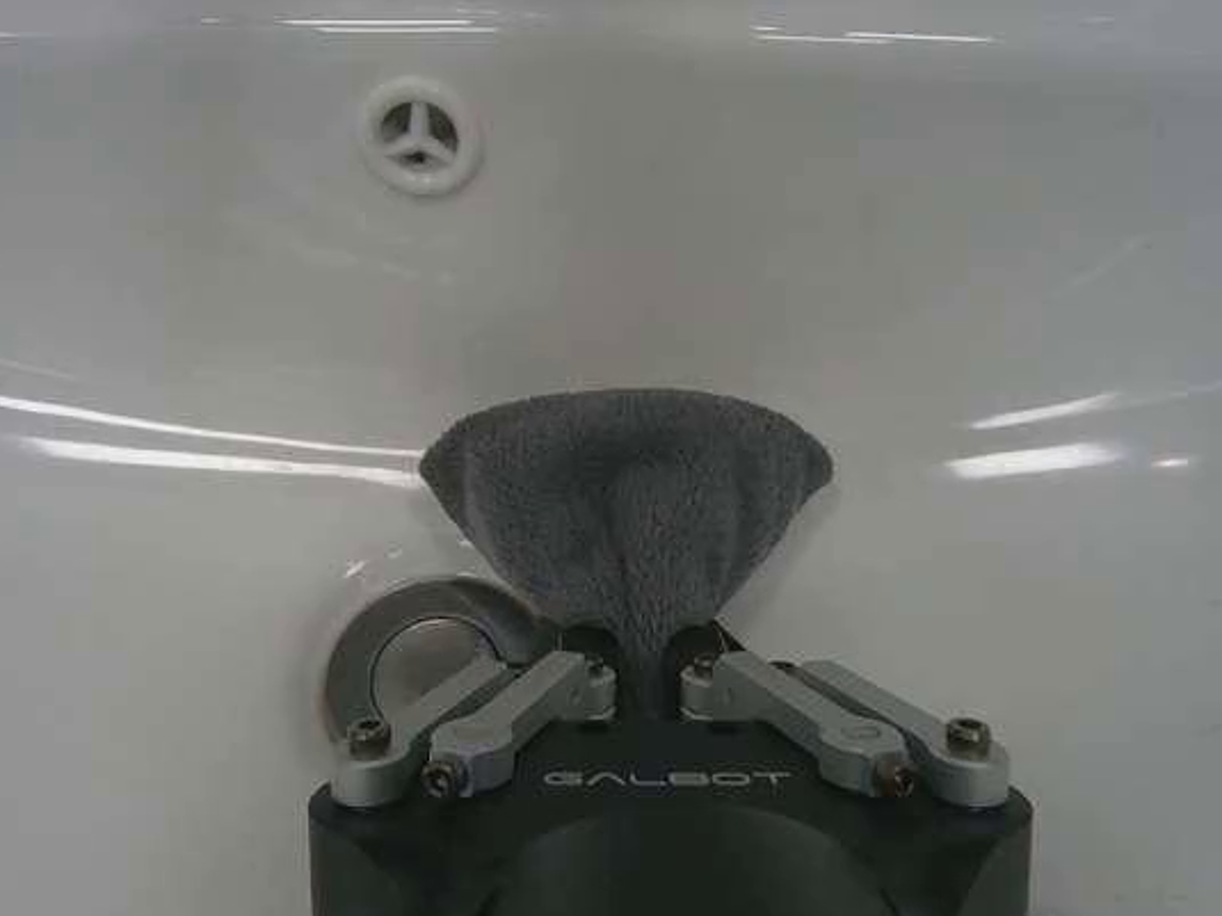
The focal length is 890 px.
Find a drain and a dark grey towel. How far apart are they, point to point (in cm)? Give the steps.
Drain: at (416, 129), depth ≈ 19.8 cm
Dark grey towel: at (626, 510), depth ≈ 18.2 cm
Gap across the image ≈ 9.6 cm
Depth gap = 19.8 - 18.2 = 1.6 cm
Straight-line distance = √(gap across the image² + depth gap²) = √(9.6² + 1.6²) = 9.7 cm
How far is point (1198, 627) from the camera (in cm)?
22.3
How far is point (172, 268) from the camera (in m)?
0.223
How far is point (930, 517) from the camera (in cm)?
23.9
